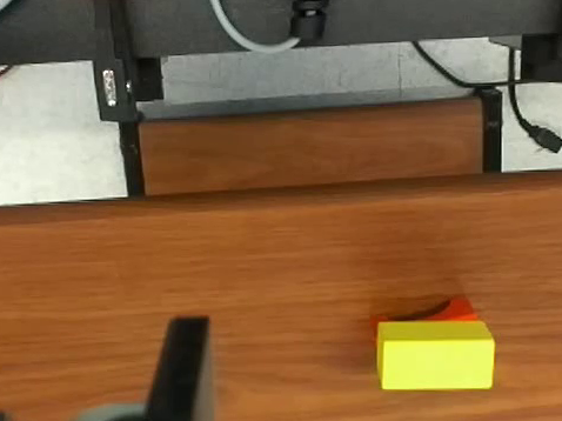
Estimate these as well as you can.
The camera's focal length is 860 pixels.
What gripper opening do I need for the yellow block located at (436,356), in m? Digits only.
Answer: 0.038
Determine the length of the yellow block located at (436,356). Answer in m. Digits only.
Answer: 0.062
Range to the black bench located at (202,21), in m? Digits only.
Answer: 0.502
